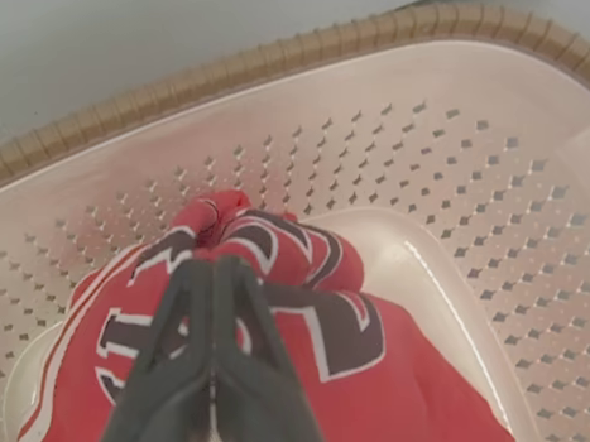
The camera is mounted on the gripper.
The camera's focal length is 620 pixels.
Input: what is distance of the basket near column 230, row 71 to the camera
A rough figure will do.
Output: The camera is separated from the basket near column 230, row 71 by 20 cm.
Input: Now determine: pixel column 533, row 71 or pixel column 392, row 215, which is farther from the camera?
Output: Comparing how far pixel column 533, row 71 and pixel column 392, row 215 are from the camera, the farther is pixel column 392, row 215.
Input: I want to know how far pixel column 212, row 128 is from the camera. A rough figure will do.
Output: The depth at pixel column 212, row 128 is 22 cm.
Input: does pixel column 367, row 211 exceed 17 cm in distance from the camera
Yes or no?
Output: yes
